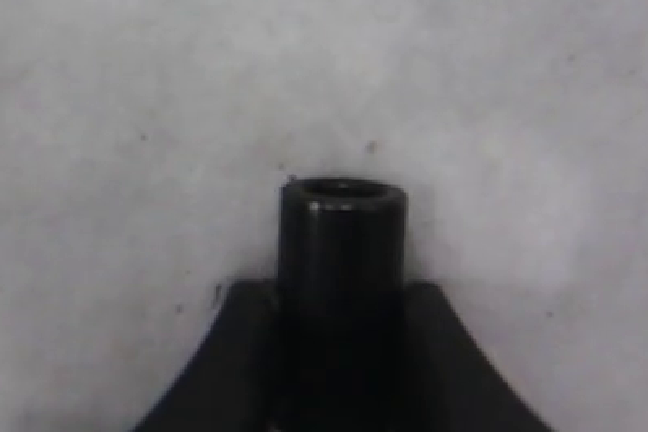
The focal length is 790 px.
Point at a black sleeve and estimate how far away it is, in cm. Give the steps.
Pixel: (343, 242)
Edge pixels: (281, 309), (400, 314)
Apparent size = √((400 - 281)² + (314 - 309)²) = 119 px
True size ≈ 1.7 cm
Depth = focal length × true size / apparent size = 790 × 1.7 / 119 = 11.3 cm
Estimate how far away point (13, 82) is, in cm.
10.9
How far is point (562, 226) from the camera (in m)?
0.115
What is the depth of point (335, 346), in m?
0.108
